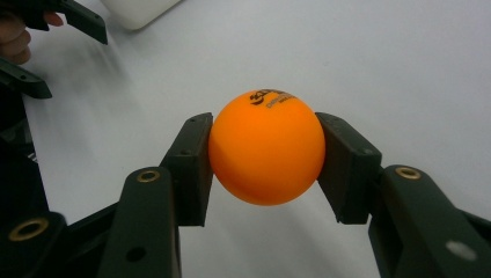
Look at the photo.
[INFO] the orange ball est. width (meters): 0.04
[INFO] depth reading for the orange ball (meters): 0.08
